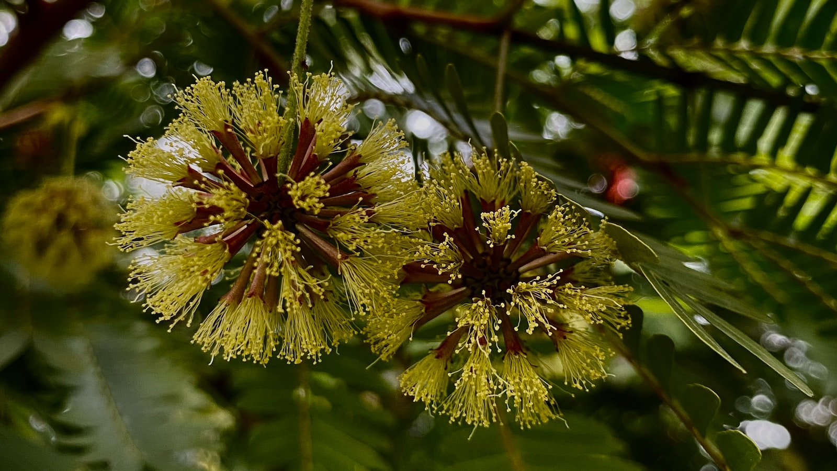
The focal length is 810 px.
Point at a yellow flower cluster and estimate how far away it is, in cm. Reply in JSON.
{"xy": [368, 250], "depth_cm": 11.1}
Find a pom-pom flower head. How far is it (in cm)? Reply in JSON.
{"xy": [264, 217], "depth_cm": 11.0}
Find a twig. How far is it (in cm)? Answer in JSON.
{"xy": [669, 401], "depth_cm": 11.7}
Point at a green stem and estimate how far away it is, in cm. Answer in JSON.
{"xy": [501, 71], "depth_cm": 12.7}
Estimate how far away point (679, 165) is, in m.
0.172
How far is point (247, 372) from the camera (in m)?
0.153
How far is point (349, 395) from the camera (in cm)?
15.7
